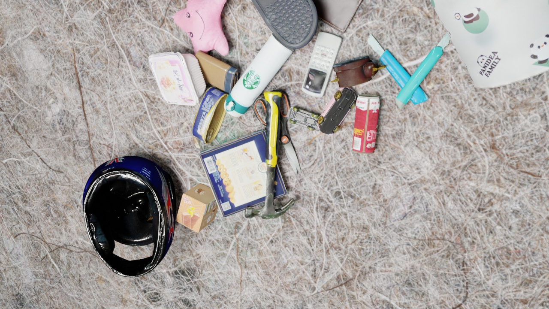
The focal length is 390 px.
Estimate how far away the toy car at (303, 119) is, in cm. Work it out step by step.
Edge pixels: (287, 114), (318, 125)
Real size across the line of sight ≈ 8.1 cm
Size in the image = √((318 - 287)² + (125 - 114)²) = 33 px
Distance from the camera = focal length × real size / size in the image = 390 × 8.1 / 33 = 95.7 cm
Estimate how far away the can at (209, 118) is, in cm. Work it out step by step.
Edge pixels: (220, 90), (200, 139)
Real size across the line of sight ≈ 14.2 cm
Size in the image = √((220 - 200)² + (139 - 90)²) = 53 px
Distance from the camera = focal length × real size / size in the image = 390 × 14.2 / 53 = 104.5 cm
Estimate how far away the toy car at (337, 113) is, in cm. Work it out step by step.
Edge pixels: (352, 88), (322, 132)
Real size across the line of sight ≈ 12.6 cm
Size in the image = √((352 - 322)² + (132 - 88)²) = 53 px
Distance from the camera = focal length × real size / size in the image = 390 × 12.6 / 53 = 92.7 cm
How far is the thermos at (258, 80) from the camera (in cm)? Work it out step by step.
Edge pixels: (282, 44), (228, 113)
Real size across the line of sight ≈ 21.7 cm
Size in the image = √((282 - 228)² + (113 - 44)²) = 88 px
Distance from the camera = focal length × real size / size in the image = 390 × 21.7 / 88 = 96.2 cm
